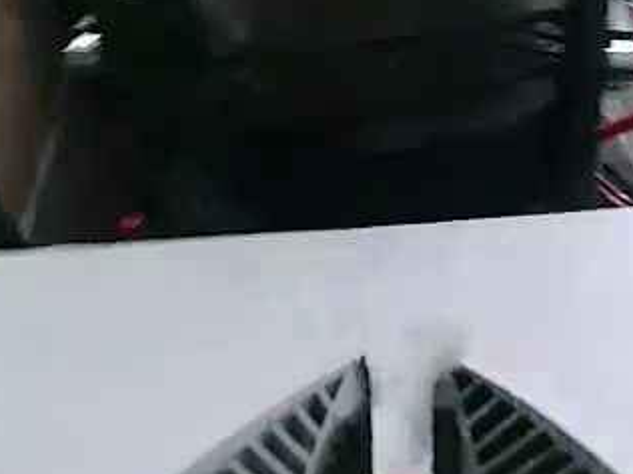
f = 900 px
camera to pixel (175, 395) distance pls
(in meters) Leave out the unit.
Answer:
0.412
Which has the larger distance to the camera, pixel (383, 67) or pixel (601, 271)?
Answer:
pixel (383, 67)
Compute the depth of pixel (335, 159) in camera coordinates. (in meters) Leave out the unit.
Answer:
0.812
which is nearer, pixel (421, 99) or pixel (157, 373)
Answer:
pixel (157, 373)
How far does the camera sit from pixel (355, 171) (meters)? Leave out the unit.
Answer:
0.821
